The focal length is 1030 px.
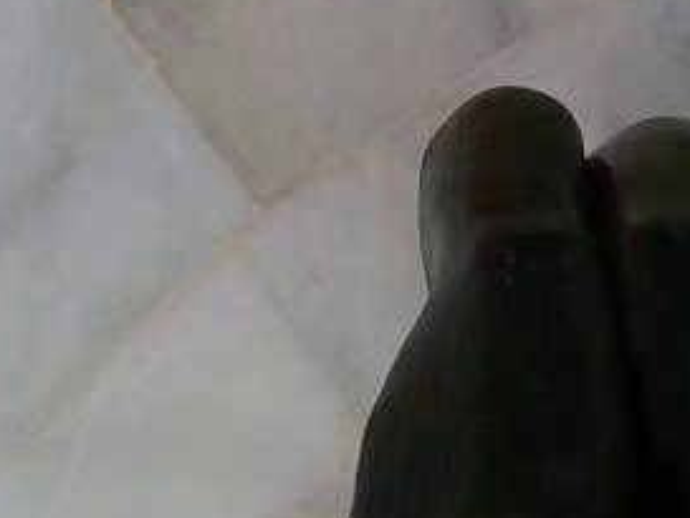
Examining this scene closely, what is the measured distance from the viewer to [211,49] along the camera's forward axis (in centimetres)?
67.3

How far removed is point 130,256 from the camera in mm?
674

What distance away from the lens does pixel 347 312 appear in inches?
26.09

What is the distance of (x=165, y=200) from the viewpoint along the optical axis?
673 mm

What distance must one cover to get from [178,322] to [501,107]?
0.59 meters

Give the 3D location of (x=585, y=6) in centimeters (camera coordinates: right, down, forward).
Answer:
(15.5, -16.6, 65.5)

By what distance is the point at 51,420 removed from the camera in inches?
26.63

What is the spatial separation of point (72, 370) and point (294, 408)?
13.8 centimetres

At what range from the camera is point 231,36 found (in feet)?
2.21

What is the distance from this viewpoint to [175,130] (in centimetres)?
67.4

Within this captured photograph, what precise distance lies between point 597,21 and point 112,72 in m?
0.32

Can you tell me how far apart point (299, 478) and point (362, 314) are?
0.11m

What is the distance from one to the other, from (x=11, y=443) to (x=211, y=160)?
207mm

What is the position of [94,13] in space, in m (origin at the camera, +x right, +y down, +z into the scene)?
(-0.162, -0.159, 0.679)

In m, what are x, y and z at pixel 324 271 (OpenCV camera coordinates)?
(-0.013, 0.007, 0.664)

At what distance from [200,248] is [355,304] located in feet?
0.34

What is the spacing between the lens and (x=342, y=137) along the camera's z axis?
26.20 inches

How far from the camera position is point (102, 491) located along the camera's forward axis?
673 millimetres
